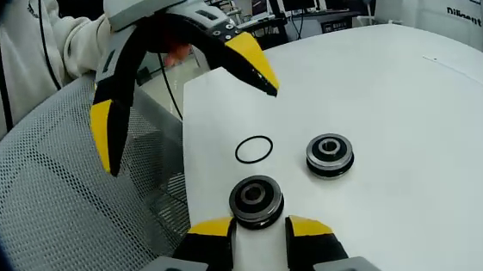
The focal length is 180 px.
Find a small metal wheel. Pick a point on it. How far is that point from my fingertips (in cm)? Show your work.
Where the fingertips would meet: at (259, 215), depth ~ 12.5 cm
Small metal wheel: at (256, 198), depth ~ 13.1 cm
Forward = object depth - fingertip depth = 13.1 - 12.5 = 0.6 cm
Right of the fingertips ~ -0.2 cm
Down from the fingertips ~ -1.2 cm
Distance = sqrt(forward**2 + right**2 + down**2) = sqrt(0.6**2 + (-0.2)**2 + (-1.2)**2) = 1.4 cm
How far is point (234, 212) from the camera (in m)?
0.127
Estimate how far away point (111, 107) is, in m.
0.094
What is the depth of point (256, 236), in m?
0.122
